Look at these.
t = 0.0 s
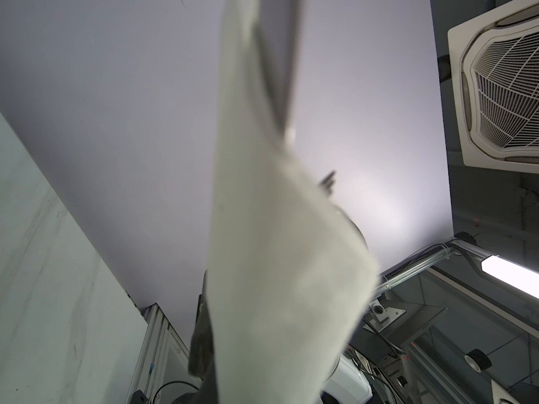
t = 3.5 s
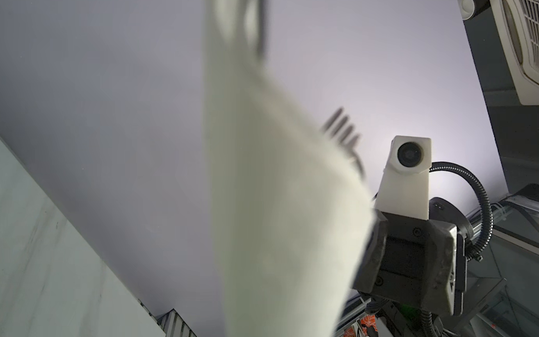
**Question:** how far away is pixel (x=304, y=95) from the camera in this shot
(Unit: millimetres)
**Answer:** Approximately 597 mm.

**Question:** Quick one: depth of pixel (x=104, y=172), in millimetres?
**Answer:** Approximately 557 mm.

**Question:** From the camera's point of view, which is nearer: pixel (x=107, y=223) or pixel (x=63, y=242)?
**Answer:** Pixel (x=63, y=242).

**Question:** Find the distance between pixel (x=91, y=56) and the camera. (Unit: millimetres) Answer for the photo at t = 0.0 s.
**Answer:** Approximately 433 mm.

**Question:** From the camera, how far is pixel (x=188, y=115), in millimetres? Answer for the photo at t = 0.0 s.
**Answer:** Approximately 508 mm.

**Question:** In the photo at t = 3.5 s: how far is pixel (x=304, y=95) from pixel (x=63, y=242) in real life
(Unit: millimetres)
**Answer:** Approximately 533 mm.

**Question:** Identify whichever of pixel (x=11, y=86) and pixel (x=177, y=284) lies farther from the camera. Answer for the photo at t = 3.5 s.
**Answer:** Pixel (x=177, y=284).

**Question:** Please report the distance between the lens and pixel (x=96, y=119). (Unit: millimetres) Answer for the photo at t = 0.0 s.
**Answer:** Approximately 460 mm.

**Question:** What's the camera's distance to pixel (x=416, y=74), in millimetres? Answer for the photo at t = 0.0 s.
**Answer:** Approximately 618 mm.

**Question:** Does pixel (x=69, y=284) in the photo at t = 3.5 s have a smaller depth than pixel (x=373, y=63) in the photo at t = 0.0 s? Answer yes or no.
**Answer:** Yes.

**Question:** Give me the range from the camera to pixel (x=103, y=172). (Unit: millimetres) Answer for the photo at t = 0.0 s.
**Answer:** Approximately 489 mm.

